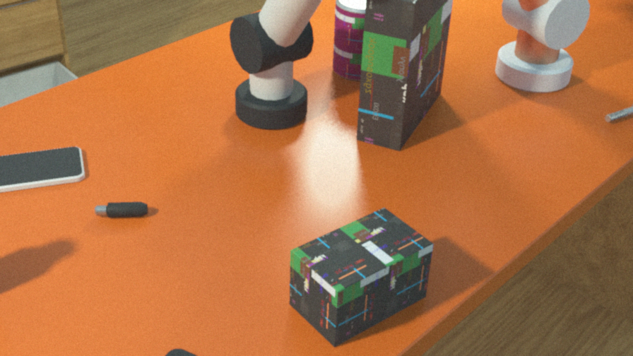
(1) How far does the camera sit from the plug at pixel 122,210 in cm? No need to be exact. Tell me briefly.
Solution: The plug at pixel 122,210 sits 90 centimeters from the camera.
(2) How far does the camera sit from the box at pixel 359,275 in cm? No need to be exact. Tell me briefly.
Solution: The box at pixel 359,275 sits 74 centimeters from the camera.
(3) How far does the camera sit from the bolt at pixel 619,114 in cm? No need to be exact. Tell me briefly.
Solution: The bolt at pixel 619,114 sits 111 centimeters from the camera.
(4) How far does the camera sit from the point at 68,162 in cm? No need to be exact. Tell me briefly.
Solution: The point at 68,162 sits 98 centimeters from the camera.
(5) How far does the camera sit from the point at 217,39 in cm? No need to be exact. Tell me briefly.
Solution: The point at 217,39 sits 129 centimeters from the camera.
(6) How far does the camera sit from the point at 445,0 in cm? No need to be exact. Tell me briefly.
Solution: The point at 445,0 sits 105 centimeters from the camera.
